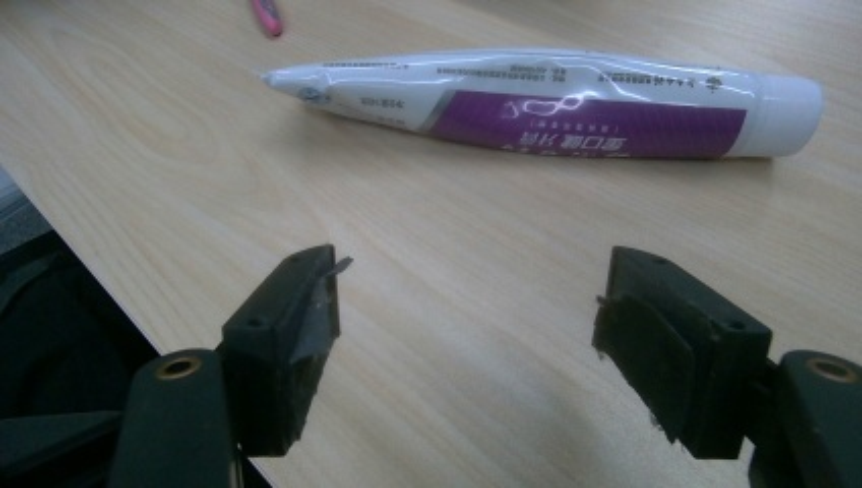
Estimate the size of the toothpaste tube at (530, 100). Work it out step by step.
Actual span ≈ 18.6 cm
Edge pixels: (287, 94), (819, 109)
Apparent span = √((819 − 287)² + (109 − 94)²) = 532 px
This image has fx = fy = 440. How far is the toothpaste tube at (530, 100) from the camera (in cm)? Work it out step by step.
Depth = focal length × actual span / apparent span = 440 × 18.6 / 532 = 15.4 cm
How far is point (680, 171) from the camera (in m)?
0.166
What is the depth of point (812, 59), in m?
0.192
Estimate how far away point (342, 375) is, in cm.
13.6
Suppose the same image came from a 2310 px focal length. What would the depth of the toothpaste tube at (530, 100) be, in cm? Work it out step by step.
Depth = focal length × actual span / apparent span = 2310 × 18.6 / 532 = 80.8 cm
